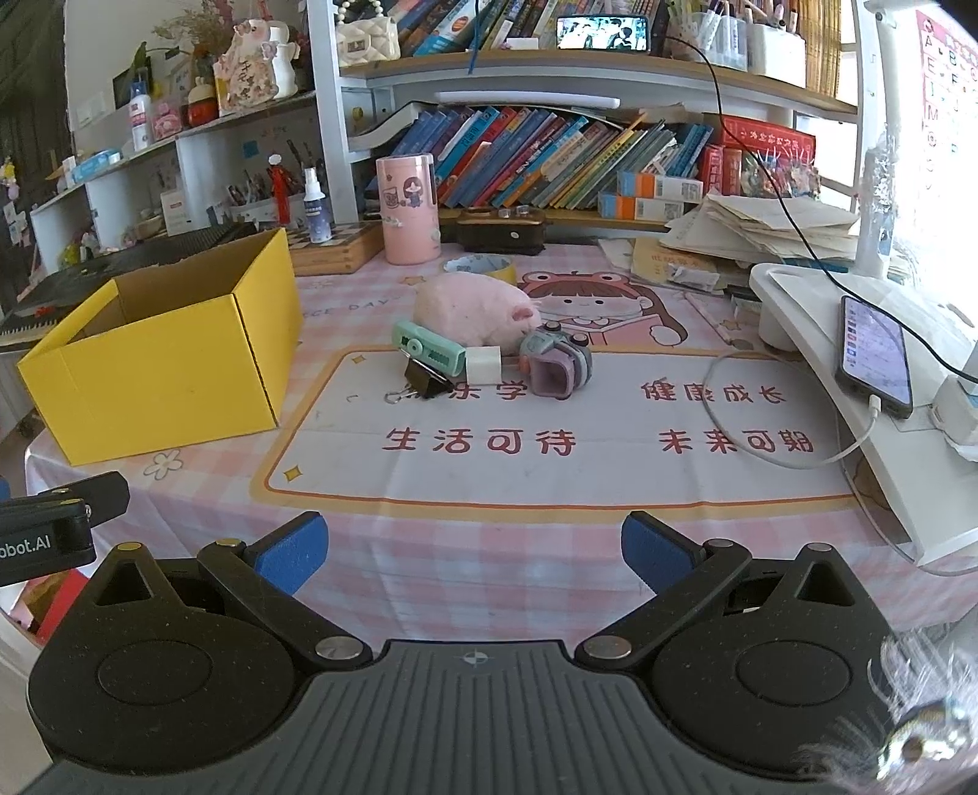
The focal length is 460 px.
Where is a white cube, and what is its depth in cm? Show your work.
Position in the image: (484, 364)
Endpoints: (482, 346), (484, 385)
Apparent span = √((484 − 482)² + (385 − 346)²) = 39 px
Real span ≈ 3.1 cm
Depth = focal length × real span / apparent span = 460 × 3.1 / 39 = 36.6 cm
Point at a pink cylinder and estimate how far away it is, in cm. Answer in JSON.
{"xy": [408, 208], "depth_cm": 59.9}
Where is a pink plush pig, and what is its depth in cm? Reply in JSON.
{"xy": [474, 309], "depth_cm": 37.1}
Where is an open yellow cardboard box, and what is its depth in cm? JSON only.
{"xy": [165, 367], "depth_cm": 28.8}
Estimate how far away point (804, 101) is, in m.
0.519
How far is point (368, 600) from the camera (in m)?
0.292
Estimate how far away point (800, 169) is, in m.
0.592
